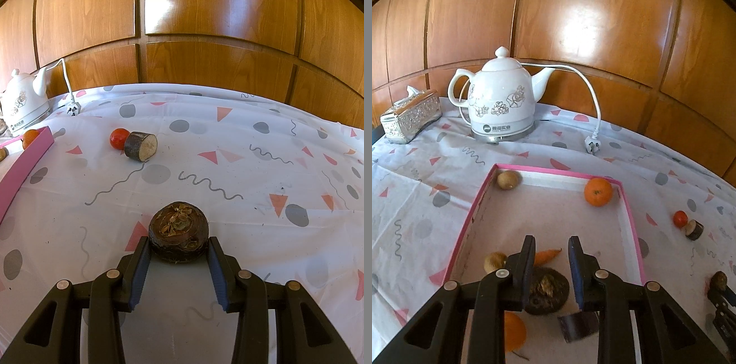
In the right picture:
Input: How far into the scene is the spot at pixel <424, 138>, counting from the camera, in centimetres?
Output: ~33.3 centimetres
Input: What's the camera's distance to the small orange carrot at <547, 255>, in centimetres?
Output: ~16.5 centimetres
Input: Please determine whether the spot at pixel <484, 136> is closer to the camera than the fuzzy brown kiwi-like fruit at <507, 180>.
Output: nope
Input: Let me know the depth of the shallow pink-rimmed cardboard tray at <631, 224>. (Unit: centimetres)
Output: ~18.7 centimetres
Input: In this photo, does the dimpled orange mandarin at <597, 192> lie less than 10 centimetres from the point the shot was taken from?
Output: nope
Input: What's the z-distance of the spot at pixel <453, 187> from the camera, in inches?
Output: ~9.1 inches
